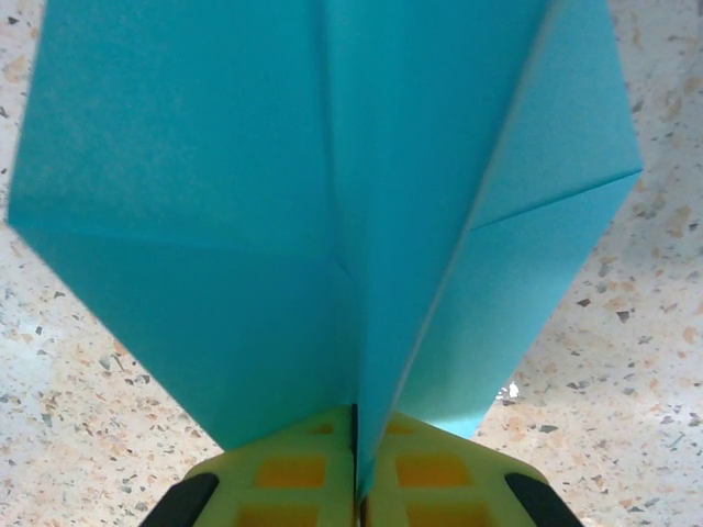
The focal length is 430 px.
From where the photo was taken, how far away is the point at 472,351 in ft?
0.291

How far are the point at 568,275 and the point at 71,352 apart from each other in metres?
0.113

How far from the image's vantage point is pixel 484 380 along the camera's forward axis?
0.305 ft

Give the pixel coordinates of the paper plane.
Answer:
(275,188)

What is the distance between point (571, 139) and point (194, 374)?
0.243ft

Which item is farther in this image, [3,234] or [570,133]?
[3,234]

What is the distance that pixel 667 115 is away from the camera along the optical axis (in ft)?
0.237

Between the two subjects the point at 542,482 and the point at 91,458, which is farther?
the point at 91,458

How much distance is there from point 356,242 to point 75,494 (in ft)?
0.382

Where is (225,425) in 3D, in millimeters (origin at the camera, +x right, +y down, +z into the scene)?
(-23, 29, 78)

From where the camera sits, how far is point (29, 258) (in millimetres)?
95

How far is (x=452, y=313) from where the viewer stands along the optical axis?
0.083 m

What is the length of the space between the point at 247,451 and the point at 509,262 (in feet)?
0.186

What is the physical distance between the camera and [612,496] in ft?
0.339

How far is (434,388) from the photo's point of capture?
0.092 meters

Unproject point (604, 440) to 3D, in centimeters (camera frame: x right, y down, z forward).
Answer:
(5.8, 4.0, 9.8)

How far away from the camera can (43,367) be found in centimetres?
10.6
